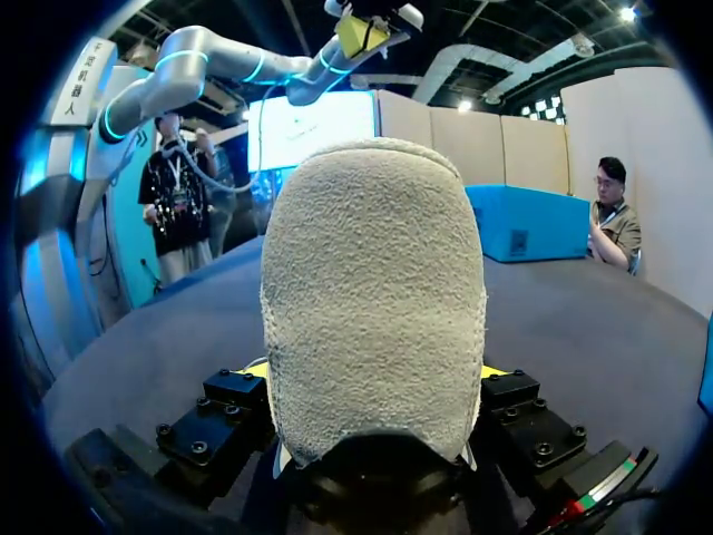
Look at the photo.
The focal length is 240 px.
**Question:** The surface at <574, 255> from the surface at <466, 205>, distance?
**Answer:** 55.4 centimeters

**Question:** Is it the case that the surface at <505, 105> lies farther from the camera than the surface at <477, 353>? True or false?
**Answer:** true

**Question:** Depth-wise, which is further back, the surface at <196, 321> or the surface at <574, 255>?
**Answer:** the surface at <574, 255>

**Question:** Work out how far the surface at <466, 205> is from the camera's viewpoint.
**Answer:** 6.7 centimeters

